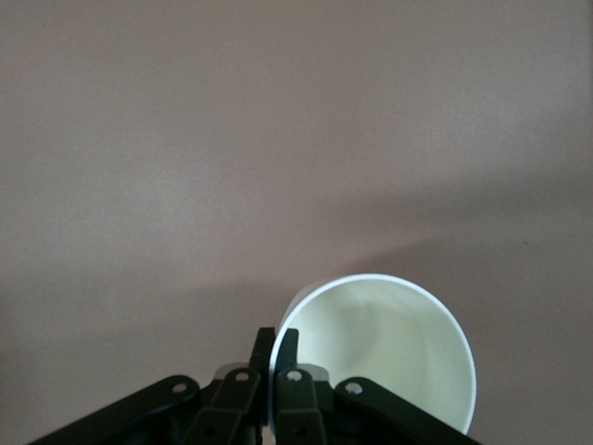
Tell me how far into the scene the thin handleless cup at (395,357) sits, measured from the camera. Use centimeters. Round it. 18
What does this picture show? It shows a black gripper holding a white cup by its rim over a plain greyish-brown surface.
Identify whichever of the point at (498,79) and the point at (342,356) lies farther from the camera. point at (498,79)
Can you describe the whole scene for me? A black gripper at the bottom of the view is pinching the rim of a white cup, with one finger inside and the other outside. The cup looks empty, and its pale inside faces the camera. Behind it is a plain, greyish-brown surface with soft shadows.
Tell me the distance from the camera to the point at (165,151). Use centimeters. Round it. 28
